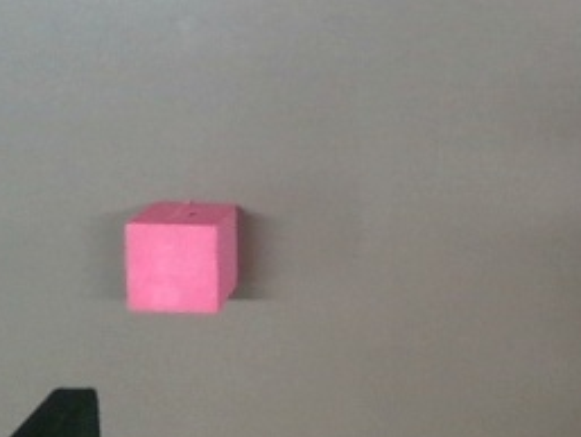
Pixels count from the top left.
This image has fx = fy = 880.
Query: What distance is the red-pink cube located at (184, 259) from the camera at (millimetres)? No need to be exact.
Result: 592 millimetres
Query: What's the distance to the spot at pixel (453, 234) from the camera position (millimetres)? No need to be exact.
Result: 622 millimetres
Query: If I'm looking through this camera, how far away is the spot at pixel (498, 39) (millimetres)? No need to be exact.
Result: 584 millimetres
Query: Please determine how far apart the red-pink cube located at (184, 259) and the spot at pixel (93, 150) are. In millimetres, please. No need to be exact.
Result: 116 millimetres
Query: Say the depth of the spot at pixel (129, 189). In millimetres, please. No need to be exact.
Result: 648 millimetres
